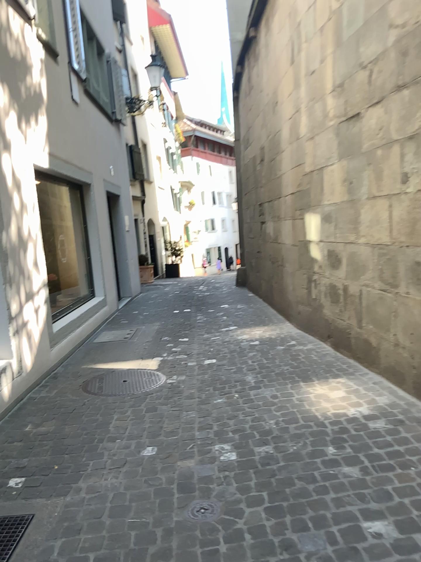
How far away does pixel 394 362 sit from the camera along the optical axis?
3338 mm

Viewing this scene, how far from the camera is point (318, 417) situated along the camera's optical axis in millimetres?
2994

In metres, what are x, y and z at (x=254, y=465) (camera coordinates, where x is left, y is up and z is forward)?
(-0.23, -1.00, 2.50)

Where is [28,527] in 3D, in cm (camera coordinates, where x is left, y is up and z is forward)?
(85, -115, 217)

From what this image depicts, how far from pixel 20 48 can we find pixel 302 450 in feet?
13.7

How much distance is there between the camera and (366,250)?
3658 millimetres

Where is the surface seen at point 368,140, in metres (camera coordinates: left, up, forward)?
(-1.18, 1.04, 3.51)

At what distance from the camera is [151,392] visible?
3797 millimetres

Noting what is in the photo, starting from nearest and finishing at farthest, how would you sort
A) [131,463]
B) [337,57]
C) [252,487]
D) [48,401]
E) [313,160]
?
[252,487], [131,463], [48,401], [337,57], [313,160]

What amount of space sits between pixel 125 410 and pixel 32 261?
1718mm

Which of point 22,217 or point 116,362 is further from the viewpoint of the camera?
point 116,362

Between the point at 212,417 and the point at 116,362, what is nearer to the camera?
the point at 212,417

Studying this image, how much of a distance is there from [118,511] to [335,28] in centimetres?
403

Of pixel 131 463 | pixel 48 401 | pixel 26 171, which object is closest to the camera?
pixel 131 463

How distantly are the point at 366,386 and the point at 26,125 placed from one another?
3.80 metres

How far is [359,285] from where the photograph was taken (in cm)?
382

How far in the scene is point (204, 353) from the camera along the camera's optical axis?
4.89 meters

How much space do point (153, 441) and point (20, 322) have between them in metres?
1.79

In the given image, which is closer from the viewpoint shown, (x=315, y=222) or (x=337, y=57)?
(x=337, y=57)

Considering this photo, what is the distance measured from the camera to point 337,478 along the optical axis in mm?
2289

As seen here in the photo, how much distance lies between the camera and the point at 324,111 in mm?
4309

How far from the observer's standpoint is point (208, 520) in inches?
82.4

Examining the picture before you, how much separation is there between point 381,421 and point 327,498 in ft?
2.85
